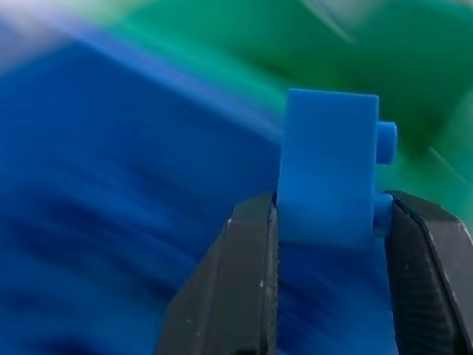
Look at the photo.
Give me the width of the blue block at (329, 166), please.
0.7 inches.
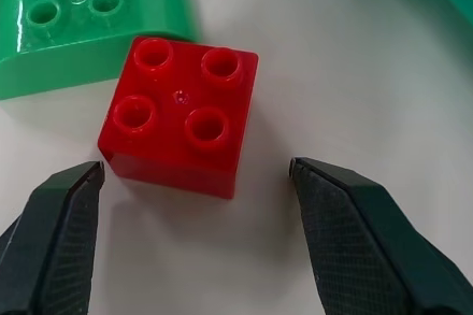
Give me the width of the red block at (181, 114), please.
1.2 inches.
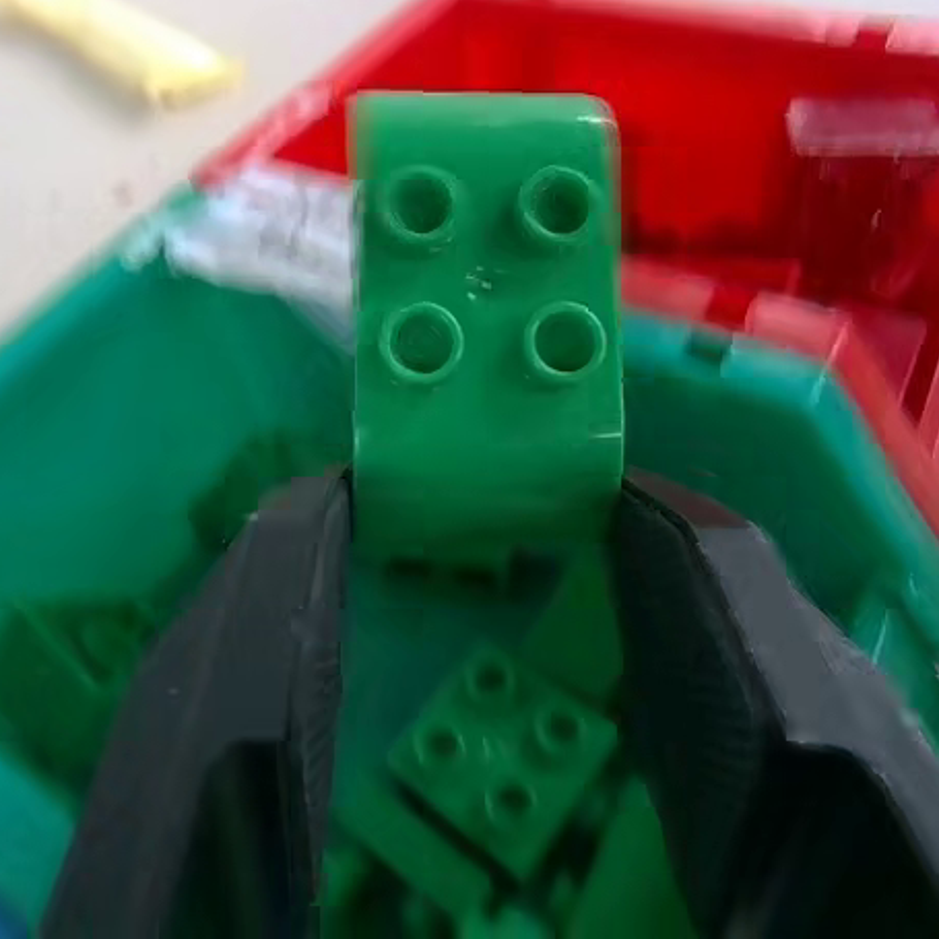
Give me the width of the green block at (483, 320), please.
1.2 inches.
